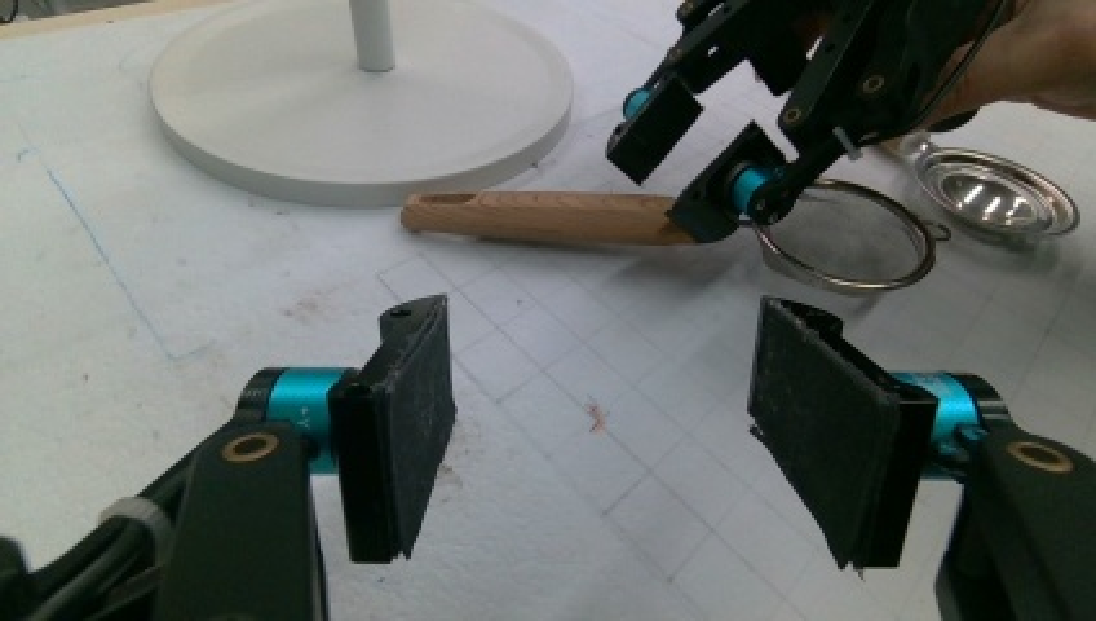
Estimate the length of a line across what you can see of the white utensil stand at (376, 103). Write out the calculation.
True size ≈ 19.3 cm
Opposite edges: (156, 103), (569, 103)
Size in the image = 569 - 156 = 413 px
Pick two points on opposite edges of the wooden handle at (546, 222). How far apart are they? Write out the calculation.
True size ≈ 1.9 cm
Opposite edges: (546, 241), (547, 192)
Size in the image = sqrt((547 - 546)^2 + (241 - 192)^2) = 49 px
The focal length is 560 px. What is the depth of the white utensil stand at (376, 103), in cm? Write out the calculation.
Distance = focal length * true size / size in the image = 560 * 19.3 / 413 = 26.2 cm
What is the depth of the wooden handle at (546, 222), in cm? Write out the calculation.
Distance = focal length * true size / size in the image = 560 * 1.9 / 49 = 21.7 cm
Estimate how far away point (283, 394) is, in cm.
7.8
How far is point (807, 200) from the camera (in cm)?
27.4
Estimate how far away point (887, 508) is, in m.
0.071
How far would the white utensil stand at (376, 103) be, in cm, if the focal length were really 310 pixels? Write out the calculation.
Distance = focal length * true size / size in the image = 310 * 19.3 / 413 = 14.5 cm
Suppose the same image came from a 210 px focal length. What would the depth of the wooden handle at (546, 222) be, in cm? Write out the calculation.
Distance = focal length * true size / size in the image = 210 * 1.9 / 49 = 8.1 cm
